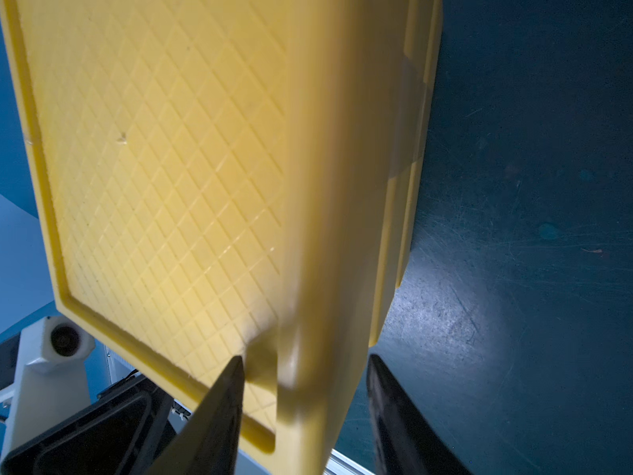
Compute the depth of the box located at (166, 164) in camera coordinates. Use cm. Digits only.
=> 8.7
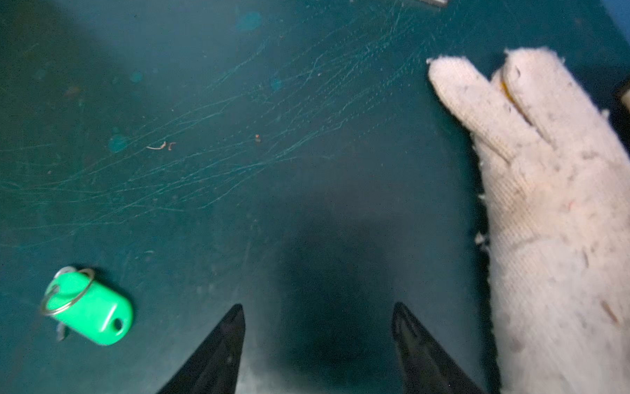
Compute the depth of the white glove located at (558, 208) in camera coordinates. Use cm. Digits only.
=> 11.9
